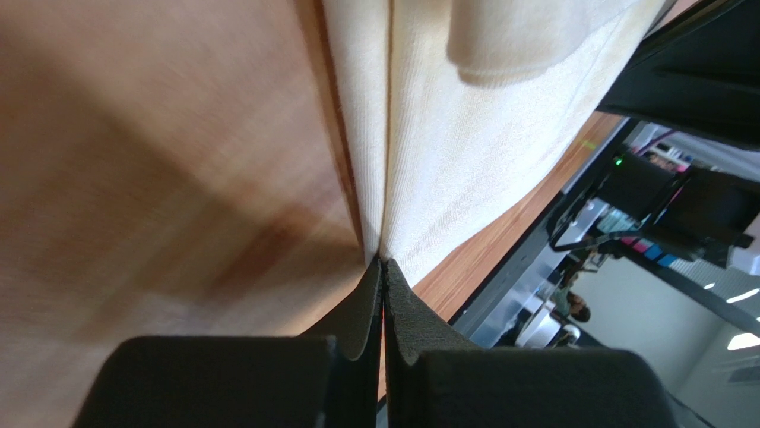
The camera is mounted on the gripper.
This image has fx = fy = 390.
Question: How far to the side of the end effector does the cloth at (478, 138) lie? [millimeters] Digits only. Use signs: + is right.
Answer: 35

